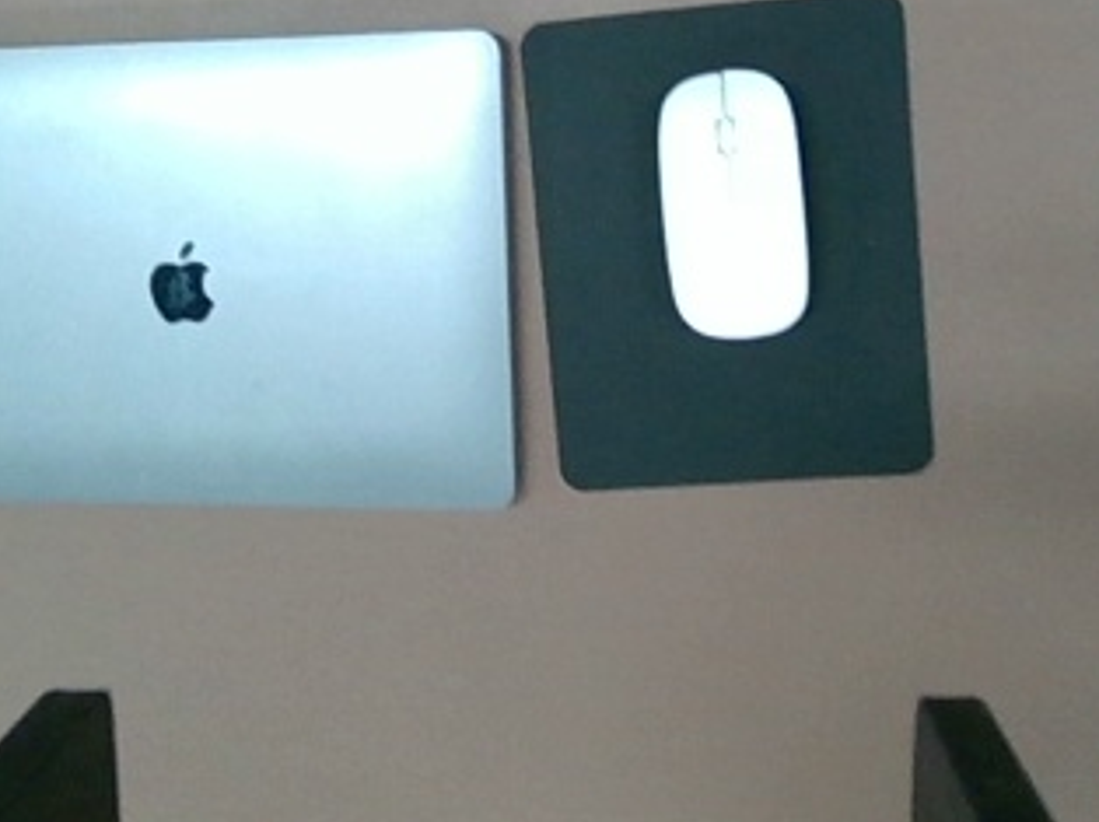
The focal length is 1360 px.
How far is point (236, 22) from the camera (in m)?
0.605
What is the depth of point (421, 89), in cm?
59.0
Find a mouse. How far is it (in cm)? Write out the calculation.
Location: (729, 204)
Edge pixels: (718, 71), (747, 342)
Apparent size = √((747 − 718)² + (342 − 71)²) = 273 px
Physical size ≈ 11.6 cm
Distance from the camera = focal length × physical size / apparent size = 1360 × 11.6 / 273 = 57.8 cm
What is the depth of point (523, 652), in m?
0.618
